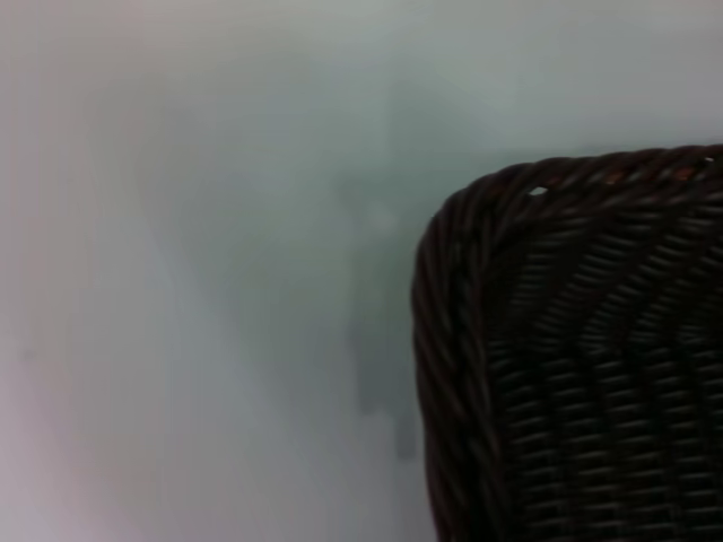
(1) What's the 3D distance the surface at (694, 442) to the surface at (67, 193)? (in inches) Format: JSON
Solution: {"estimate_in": 9.9}
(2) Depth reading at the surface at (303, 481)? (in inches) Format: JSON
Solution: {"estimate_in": 9.3}
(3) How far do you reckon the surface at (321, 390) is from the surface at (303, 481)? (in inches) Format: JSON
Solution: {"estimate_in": 1.2}
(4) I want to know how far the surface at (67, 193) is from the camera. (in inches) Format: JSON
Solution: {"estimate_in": 10.2}
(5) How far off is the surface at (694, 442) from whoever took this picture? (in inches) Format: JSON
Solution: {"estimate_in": 10.3}
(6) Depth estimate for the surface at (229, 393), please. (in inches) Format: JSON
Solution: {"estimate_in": 9.5}
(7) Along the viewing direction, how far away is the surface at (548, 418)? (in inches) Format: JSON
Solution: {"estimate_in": 10.1}
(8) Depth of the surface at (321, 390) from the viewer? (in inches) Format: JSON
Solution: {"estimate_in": 9.7}
